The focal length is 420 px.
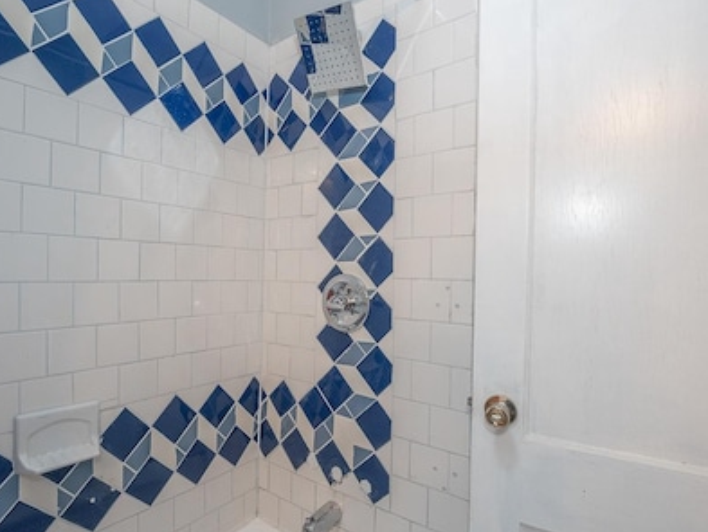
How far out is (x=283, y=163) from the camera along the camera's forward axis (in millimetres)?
1351

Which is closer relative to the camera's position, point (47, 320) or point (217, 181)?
point (47, 320)

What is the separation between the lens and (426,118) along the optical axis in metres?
1.10

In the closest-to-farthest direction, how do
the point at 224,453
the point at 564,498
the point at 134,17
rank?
the point at 564,498, the point at 134,17, the point at 224,453

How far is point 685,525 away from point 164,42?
1.55 metres

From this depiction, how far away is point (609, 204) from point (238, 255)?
98 centimetres

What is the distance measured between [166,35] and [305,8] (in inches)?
18.1

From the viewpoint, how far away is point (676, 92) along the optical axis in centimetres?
79

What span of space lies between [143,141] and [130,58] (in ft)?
0.66

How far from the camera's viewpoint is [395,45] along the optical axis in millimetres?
1148

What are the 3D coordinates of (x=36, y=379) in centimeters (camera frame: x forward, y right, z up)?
(83, -69, -25)

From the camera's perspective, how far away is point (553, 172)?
886 mm

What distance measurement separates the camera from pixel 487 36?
97cm

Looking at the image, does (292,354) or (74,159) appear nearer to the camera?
(74,159)

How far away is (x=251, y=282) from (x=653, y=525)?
44.5 inches

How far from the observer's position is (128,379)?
1.00 m

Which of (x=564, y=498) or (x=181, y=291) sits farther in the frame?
(x=181, y=291)

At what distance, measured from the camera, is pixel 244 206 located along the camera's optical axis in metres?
1.32

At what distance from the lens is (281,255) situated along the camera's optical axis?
1.35 meters

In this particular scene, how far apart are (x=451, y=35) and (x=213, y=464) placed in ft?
4.46

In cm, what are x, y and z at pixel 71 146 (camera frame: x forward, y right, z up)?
(90, -64, 27)

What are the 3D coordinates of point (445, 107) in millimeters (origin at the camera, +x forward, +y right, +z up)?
(1067, 217, 388)

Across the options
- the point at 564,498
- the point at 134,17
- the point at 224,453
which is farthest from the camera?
the point at 224,453
